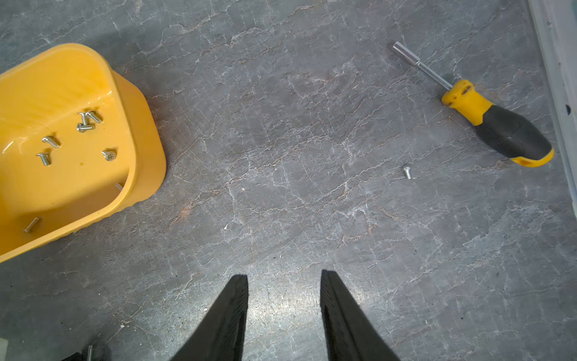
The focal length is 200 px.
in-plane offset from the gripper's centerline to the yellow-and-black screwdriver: 214 mm to the right, 36 mm up
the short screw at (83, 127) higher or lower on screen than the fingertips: higher
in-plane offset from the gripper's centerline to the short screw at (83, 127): 257 mm to the left, 24 mm up
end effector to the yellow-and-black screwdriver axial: 135 mm
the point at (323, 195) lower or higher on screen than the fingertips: higher
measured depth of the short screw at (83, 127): 256 mm
